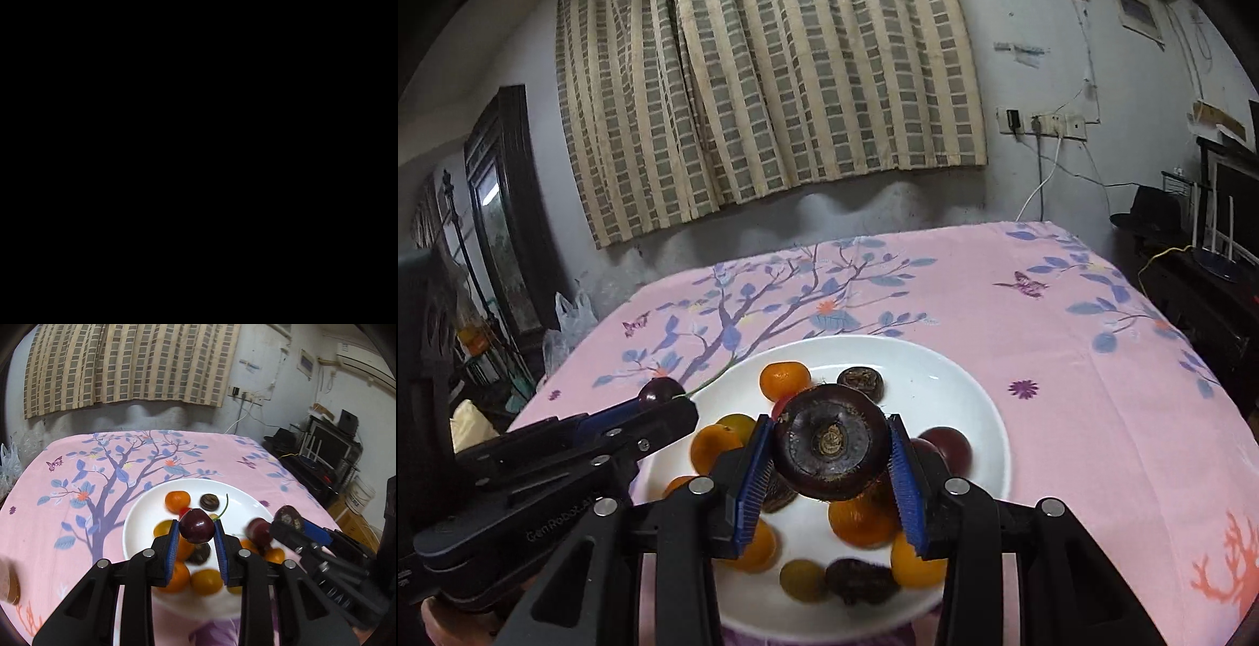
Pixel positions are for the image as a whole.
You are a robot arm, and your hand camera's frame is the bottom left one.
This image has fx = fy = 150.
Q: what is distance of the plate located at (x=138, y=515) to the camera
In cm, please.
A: 22.1
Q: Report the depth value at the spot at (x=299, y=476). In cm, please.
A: 86.0
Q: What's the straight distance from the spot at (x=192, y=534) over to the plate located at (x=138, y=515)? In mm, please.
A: 143
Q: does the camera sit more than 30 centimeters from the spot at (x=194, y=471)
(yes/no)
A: Yes
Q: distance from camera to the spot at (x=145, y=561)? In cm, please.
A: 7.1
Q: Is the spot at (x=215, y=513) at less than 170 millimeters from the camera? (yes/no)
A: No
